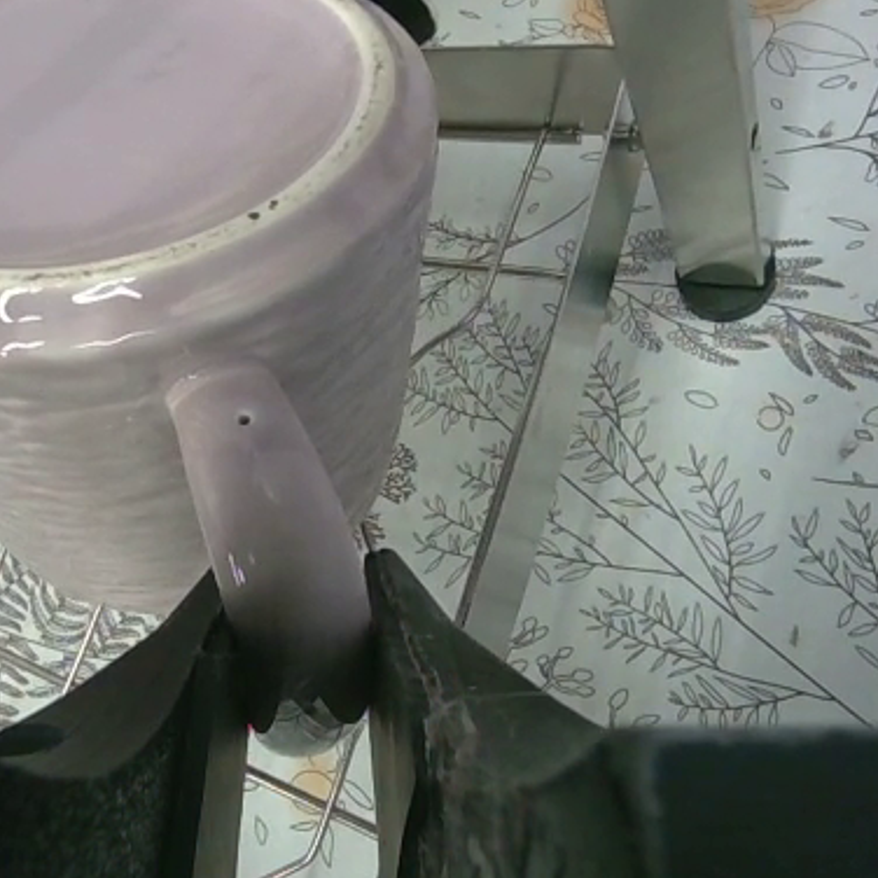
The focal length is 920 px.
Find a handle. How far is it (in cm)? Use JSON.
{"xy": [274, 524], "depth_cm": 10.2}
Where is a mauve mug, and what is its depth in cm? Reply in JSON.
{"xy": [99, 211], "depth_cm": 10.8}
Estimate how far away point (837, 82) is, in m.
0.236
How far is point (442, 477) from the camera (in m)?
0.250
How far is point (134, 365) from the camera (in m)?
0.103
